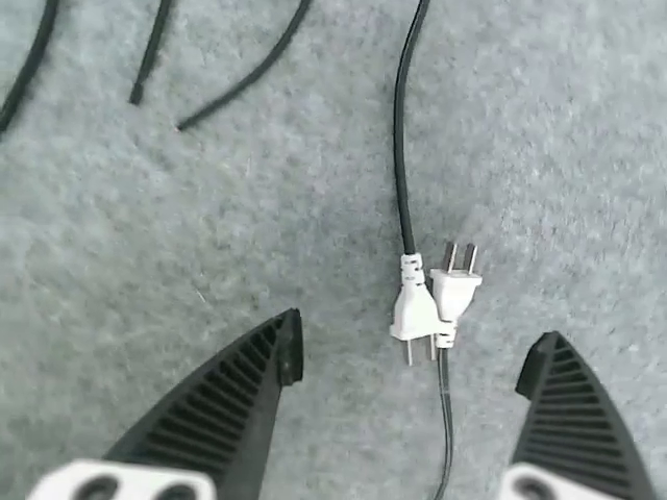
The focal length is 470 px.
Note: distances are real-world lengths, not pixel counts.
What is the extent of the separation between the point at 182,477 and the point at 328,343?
142 mm

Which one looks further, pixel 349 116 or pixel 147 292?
pixel 349 116

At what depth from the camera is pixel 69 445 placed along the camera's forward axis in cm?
17.8

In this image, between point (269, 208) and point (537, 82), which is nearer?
point (269, 208)

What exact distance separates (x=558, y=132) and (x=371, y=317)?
0.144 meters

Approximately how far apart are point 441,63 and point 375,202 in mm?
75

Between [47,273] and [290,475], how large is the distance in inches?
5.21

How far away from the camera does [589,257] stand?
0.271 meters

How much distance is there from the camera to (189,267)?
0.188m

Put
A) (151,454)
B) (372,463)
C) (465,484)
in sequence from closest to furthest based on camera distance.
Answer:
1. (151,454)
2. (372,463)
3. (465,484)

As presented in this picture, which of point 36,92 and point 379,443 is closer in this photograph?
point 36,92

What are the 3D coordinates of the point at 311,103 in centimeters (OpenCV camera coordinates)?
(-1.4, -6.3, 20.2)

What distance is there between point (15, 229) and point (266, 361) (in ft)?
0.388

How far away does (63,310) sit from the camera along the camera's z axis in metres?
0.173

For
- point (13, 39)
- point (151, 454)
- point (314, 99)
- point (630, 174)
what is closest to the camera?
point (151, 454)

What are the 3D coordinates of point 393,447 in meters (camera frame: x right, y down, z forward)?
(0.025, 0.098, 0.234)

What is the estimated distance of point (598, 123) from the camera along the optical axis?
10.50 inches

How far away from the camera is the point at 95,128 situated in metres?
0.172

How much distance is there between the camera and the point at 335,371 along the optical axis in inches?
8.55

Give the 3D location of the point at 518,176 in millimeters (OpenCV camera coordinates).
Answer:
(92, -39, 248)

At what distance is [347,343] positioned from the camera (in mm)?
218

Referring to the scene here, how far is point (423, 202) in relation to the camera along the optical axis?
0.228 meters

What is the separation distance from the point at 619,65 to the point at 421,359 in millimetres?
204
